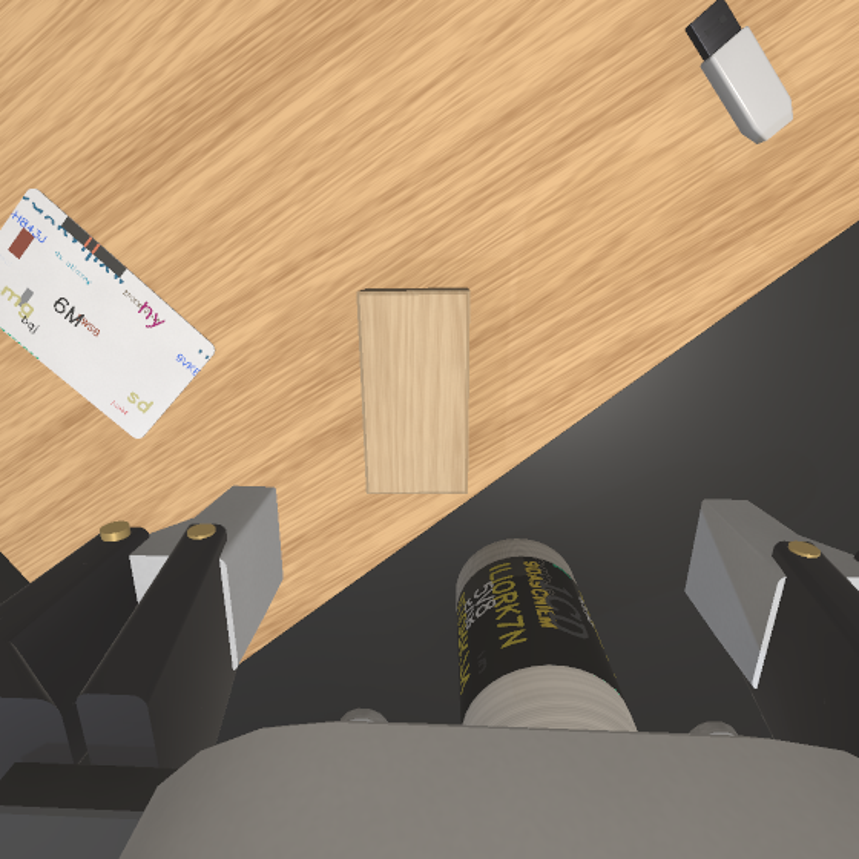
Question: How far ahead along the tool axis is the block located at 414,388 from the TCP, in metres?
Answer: 0.081 metres

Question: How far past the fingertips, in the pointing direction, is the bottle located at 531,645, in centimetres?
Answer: 3.5 centimetres

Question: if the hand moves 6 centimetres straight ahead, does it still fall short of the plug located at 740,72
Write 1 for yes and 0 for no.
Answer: 1

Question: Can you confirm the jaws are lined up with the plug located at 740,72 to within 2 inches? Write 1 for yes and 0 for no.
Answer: 0

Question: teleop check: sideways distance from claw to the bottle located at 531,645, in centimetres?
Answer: right 1.9 centimetres

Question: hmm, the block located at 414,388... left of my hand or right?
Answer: left

